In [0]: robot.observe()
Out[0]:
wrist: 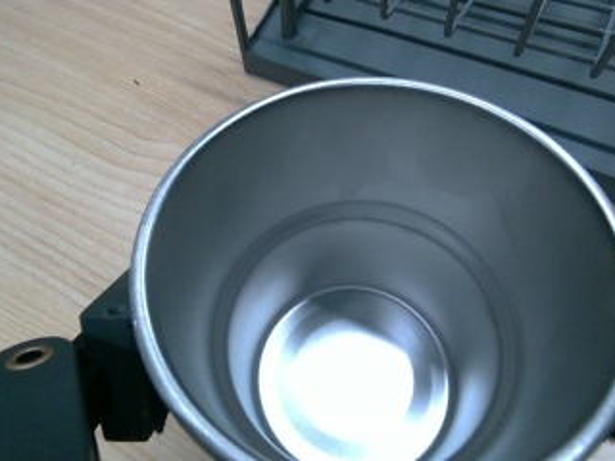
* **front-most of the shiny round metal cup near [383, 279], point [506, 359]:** point [506, 359]
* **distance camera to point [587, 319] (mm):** 58
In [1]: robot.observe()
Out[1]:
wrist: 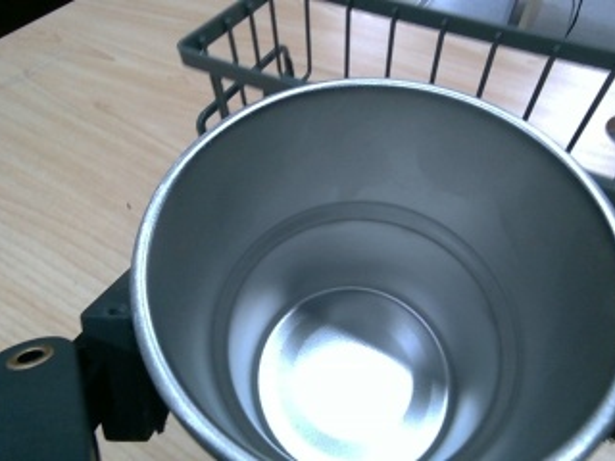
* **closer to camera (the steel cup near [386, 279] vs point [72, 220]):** steel cup near [386, 279]
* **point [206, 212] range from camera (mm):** 77
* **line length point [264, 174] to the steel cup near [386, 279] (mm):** 51
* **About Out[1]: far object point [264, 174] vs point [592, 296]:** point [264, 174]
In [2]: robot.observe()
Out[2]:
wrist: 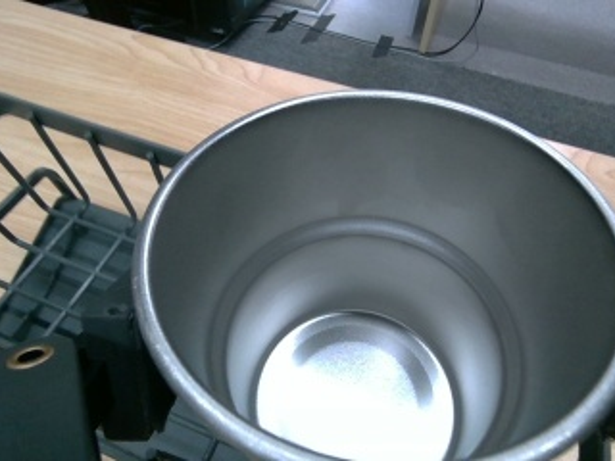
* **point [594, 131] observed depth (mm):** 1212
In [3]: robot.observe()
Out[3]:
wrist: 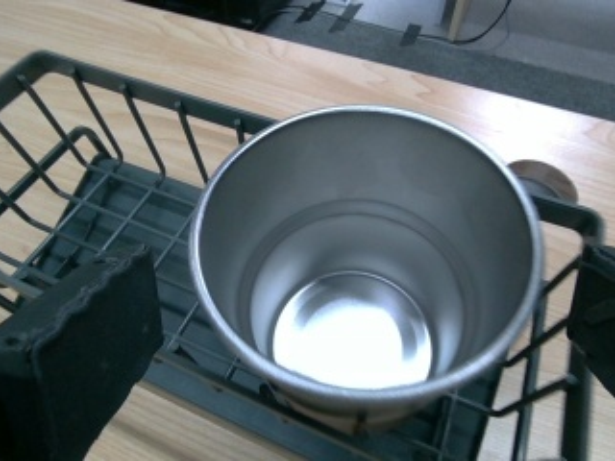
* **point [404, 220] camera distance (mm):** 140
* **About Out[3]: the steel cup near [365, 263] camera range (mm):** 157
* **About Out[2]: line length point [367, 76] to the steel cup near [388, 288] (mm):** 1365
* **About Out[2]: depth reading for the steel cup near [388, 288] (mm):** 114
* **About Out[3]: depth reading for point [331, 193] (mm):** 139
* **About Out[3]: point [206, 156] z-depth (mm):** 286
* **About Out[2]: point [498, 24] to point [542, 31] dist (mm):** 162
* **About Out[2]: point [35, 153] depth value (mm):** 293
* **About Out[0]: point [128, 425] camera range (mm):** 71
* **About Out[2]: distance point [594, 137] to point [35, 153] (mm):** 1400
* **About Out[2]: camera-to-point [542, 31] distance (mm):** 1497
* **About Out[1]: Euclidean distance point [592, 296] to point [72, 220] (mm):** 287
